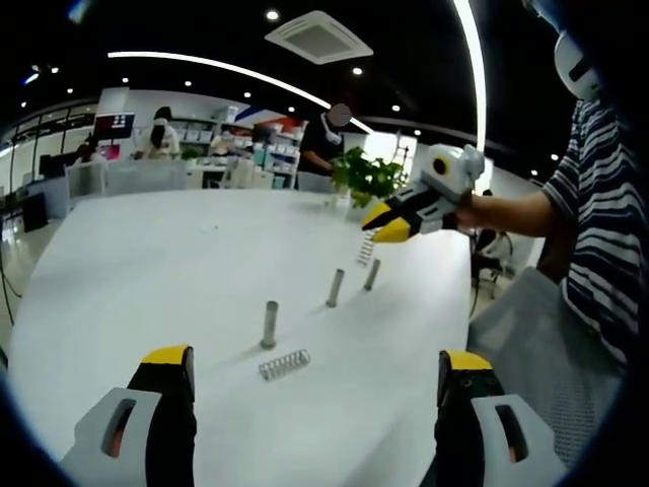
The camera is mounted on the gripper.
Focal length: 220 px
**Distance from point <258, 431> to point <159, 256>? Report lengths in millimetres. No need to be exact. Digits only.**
346

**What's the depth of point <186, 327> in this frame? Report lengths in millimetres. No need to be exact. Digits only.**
202

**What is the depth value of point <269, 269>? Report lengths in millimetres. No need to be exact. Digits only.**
377

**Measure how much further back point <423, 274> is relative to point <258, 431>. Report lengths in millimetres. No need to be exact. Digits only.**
390

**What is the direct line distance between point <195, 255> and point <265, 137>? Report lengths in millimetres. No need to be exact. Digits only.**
4005

